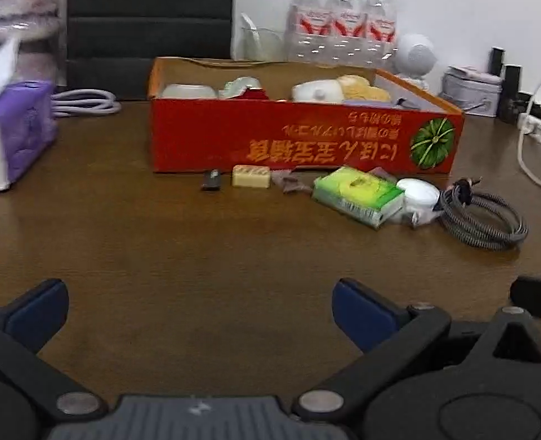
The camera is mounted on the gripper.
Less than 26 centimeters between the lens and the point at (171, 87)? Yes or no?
no
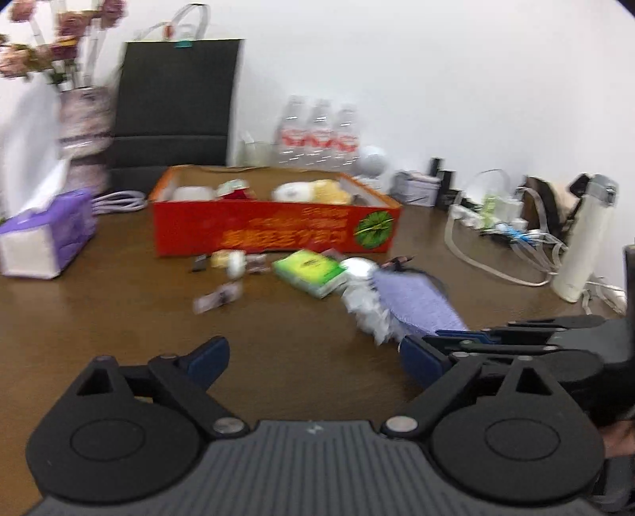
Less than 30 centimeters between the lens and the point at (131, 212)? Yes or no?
no
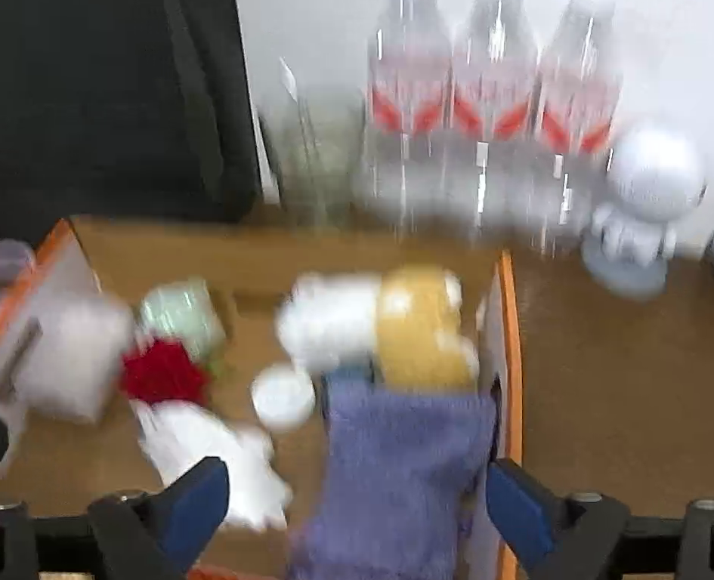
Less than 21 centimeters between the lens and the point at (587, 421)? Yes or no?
no
